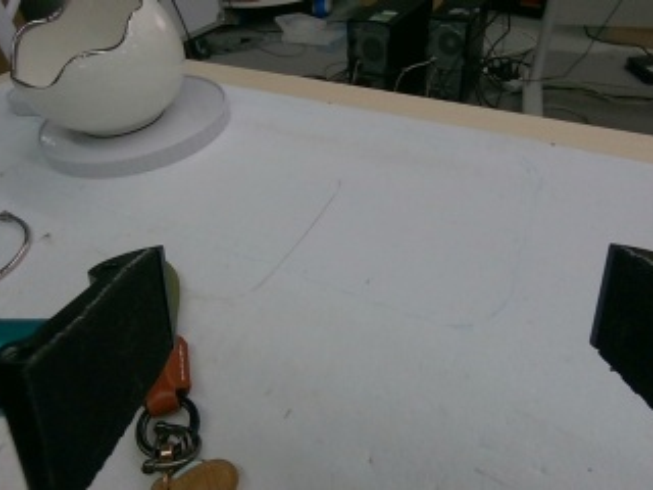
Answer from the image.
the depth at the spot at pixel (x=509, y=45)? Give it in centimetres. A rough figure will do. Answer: 198 cm
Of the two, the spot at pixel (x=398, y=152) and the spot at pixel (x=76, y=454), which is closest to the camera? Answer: The spot at pixel (x=76, y=454)
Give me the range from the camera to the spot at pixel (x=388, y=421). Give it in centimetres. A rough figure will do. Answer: 20 cm
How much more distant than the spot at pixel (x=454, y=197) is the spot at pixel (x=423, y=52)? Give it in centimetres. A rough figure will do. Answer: 131 cm
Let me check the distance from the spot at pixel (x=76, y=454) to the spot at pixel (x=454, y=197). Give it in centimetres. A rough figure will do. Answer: 28 cm
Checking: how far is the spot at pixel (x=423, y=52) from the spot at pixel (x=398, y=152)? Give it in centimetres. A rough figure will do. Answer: 145 cm
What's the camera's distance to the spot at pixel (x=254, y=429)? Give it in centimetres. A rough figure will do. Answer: 20 cm
